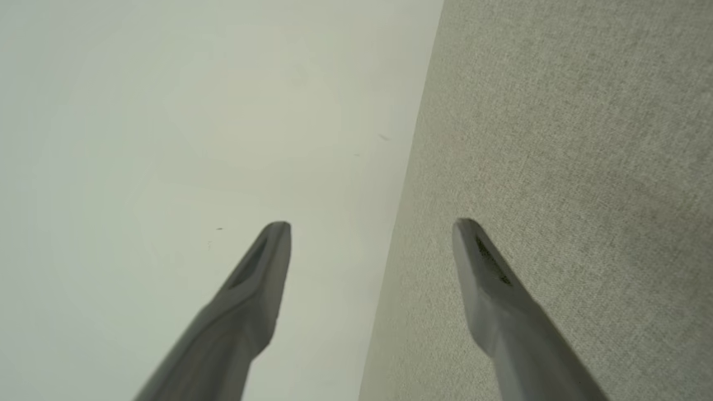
1. Estimate the distance between the camera and the point at <210, 113>.
a. 100 inches
b. 47 inches
c. 23 inches
c.
2. At what distance from the camera does the point at <284, 125> appear?
a. 23 inches
b. 11 inches
a.
3. How much is the distance from the point at <210, 113> to the point at <145, 89>?
a. 10 inches
b. 5 inches
c. 3 inches
d. 7 inches
c.
4. Could you work out the distance between the point at <687, 219> and the point at <307, 97>?
a. 5 inches
b. 10 inches
c. 20 inches
c.
5. Can you measure the point at <73, 95> to the point at <559, 25>?
a. 16 inches
b. 24 inches
c. 36 inches
d. 52 inches
b.
